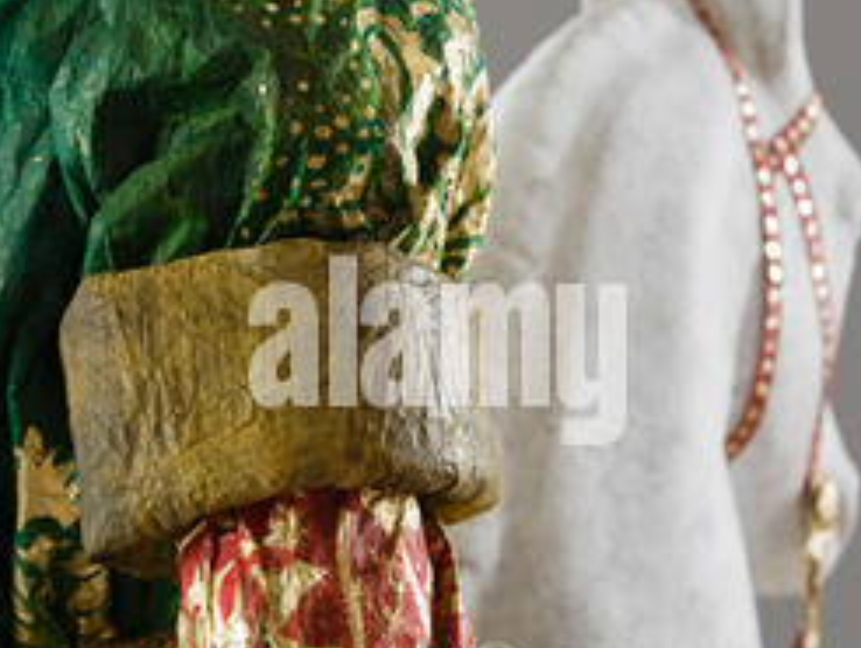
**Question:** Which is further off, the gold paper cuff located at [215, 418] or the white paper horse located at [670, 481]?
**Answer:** The white paper horse.

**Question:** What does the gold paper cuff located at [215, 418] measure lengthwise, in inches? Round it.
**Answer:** 7 in.

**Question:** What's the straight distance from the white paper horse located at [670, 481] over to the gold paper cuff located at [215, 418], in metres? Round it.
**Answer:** 0.99 m.

